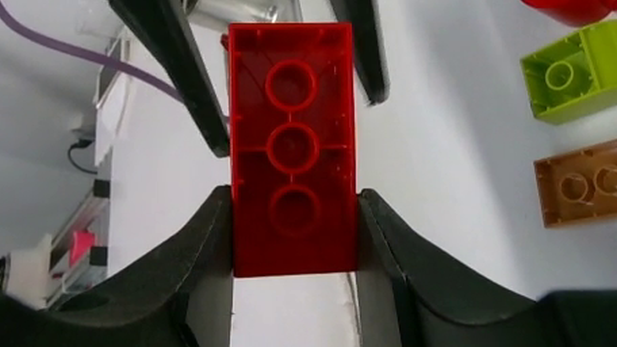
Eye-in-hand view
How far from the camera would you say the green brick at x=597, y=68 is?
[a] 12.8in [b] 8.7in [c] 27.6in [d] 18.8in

b

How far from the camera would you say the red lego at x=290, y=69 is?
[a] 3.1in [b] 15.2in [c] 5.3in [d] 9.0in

c

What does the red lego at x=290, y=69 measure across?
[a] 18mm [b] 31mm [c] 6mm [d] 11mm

b

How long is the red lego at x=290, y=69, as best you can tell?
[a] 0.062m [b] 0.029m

a

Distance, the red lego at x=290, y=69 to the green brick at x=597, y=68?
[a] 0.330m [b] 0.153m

b

